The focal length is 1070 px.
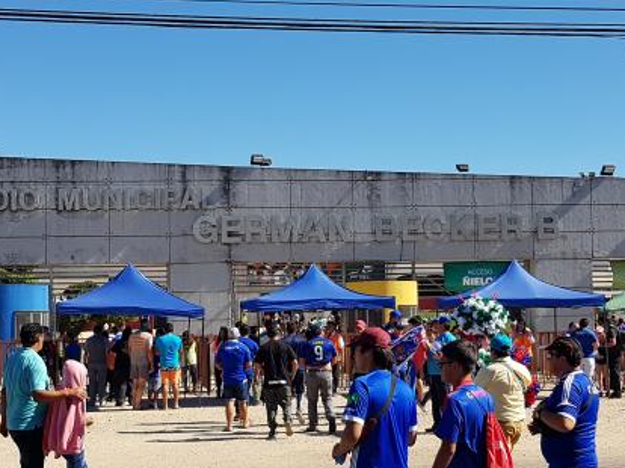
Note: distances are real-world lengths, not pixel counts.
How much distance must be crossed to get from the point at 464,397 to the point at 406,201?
25.5m

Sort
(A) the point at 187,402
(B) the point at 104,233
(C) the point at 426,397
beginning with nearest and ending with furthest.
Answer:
1. (C) the point at 426,397
2. (A) the point at 187,402
3. (B) the point at 104,233

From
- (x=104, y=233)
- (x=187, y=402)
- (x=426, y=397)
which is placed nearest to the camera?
(x=426, y=397)

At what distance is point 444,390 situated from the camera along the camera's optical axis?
15.9 m

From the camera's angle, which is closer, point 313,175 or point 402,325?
point 402,325

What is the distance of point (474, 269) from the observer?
3187 cm

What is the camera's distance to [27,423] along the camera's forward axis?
9126mm

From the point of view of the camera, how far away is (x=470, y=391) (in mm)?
6408

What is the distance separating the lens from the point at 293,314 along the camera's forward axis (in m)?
34.0

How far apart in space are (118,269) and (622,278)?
15.1 meters

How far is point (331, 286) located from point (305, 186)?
7.55m

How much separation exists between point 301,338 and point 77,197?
46.5ft

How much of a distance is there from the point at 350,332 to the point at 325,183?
15.3ft

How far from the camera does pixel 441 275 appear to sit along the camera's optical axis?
32316 mm

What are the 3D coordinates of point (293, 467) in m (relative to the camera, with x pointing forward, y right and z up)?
(12.85, -0.23, -2.79)

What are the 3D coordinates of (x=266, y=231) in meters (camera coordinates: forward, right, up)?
(31.19, -1.34, 0.07)

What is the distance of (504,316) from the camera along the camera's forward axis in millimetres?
11791

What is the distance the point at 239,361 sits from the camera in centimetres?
1690

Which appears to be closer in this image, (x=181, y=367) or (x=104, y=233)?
(x=181, y=367)

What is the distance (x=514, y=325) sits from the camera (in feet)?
75.1

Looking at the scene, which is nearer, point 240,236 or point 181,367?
point 181,367

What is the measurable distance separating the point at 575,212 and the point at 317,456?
802 inches

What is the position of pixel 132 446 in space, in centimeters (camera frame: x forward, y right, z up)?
(1545, -260, -306)
